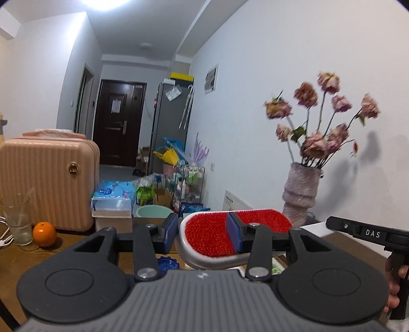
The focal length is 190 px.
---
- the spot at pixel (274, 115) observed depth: 43.2cm
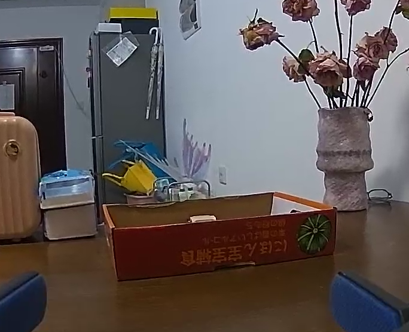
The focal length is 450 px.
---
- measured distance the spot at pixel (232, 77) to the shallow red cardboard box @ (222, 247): 165.8cm
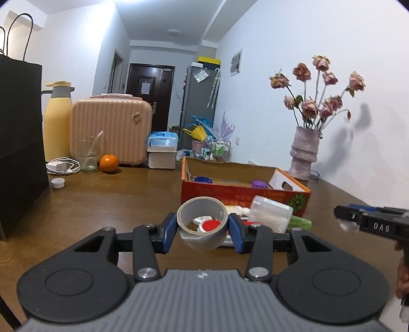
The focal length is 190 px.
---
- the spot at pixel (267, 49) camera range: 147.1cm
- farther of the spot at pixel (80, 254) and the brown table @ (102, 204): the brown table @ (102, 204)
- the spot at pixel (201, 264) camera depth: 26.0cm
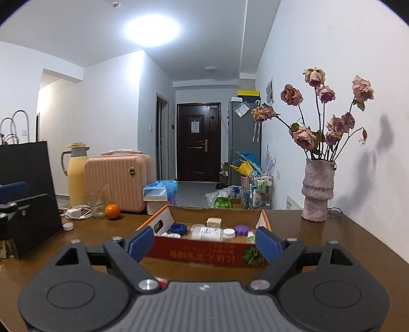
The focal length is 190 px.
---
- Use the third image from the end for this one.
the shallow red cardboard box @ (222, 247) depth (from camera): 58.7cm
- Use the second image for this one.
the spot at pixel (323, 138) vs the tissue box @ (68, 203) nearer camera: the tissue box @ (68, 203)
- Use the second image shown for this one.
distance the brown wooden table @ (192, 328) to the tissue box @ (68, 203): 45.9cm
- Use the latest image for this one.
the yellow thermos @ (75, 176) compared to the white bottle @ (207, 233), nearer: the white bottle
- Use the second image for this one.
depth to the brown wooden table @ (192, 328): 40.6cm
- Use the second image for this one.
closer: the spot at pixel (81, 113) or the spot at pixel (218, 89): the spot at pixel (218, 89)
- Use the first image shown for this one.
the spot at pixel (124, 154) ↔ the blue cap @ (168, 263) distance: 443.4cm
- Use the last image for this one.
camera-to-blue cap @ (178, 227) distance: 57.5cm
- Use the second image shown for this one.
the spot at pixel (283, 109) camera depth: 169.8cm
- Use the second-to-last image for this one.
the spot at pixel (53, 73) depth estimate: 194.9cm
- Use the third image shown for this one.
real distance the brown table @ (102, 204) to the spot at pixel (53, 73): 303.2cm
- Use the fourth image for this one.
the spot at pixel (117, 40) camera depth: 200.8cm
